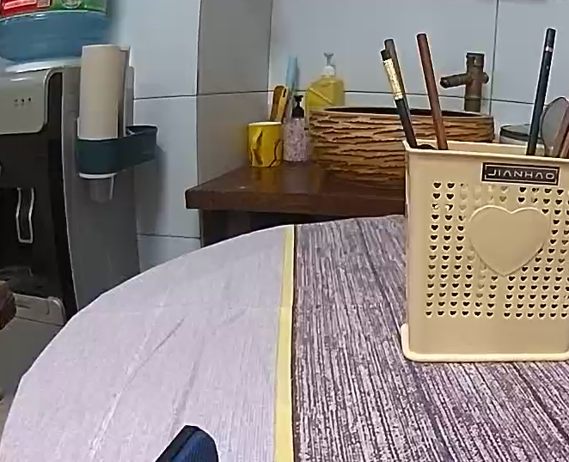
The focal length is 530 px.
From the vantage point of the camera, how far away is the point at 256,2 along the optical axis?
1255mm

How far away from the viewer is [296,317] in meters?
0.450

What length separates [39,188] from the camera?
0.891 meters

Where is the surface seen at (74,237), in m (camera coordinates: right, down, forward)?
(-0.404, 0.005, 0.948)

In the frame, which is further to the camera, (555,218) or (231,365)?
(231,365)

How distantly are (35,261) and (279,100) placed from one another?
2.373 ft

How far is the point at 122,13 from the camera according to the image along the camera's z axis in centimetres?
105.8

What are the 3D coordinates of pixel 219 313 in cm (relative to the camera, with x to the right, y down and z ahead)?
(-5.9, 7.1, 46.2)

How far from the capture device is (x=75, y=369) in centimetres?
37.6

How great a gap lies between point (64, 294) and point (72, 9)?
1.739 ft

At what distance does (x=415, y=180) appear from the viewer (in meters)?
0.333

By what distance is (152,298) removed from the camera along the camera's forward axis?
1.643 feet

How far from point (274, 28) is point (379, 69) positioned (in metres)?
0.311

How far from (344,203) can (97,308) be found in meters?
0.555

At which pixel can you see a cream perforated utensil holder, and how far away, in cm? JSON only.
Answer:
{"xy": [505, 252], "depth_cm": 33.4}

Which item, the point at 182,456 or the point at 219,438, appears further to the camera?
the point at 219,438

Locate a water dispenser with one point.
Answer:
(37, 179)

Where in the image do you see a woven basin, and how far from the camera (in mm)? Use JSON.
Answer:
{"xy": [381, 139], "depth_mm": 926}

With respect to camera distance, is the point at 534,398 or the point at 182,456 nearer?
the point at 182,456

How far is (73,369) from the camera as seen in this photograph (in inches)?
14.80
